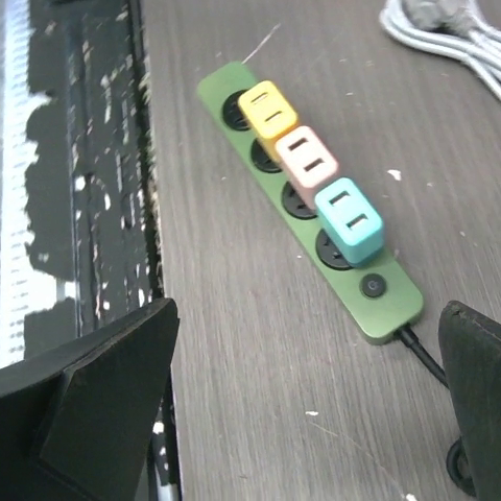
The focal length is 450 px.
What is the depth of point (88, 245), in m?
0.363
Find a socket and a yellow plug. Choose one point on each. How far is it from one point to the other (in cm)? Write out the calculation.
Socket: pixel (381, 313), depth ≈ 28.8 cm
Yellow plug: pixel (267, 110), depth ≈ 28.7 cm
Gap in the image plane ≈ 14.8 cm
Depth gap = 28.8 − 28.7 = 0.1 cm
Straight-line distance = √(gap in the image plane² + depth gap²) = √(14.8² + 0.1²) = 14.8 cm
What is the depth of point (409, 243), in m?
0.327
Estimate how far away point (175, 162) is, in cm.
37.6
